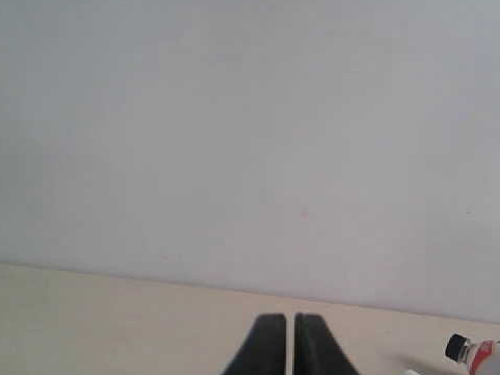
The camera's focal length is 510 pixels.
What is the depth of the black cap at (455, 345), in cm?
59.2
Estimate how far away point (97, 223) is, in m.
0.658
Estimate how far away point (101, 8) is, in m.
0.570
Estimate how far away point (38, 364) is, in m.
0.480
